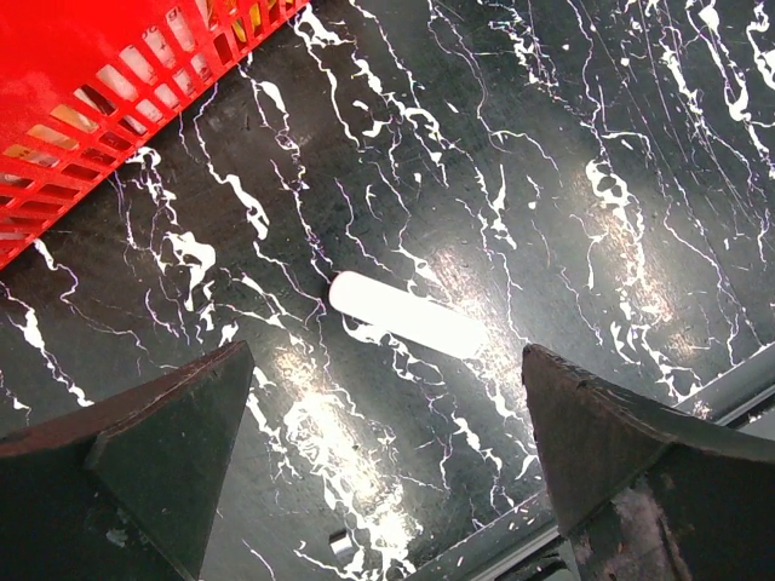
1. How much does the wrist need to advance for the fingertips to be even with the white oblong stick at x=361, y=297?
About 0.118 metres.
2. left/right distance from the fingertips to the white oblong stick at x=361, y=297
0.017 metres left.
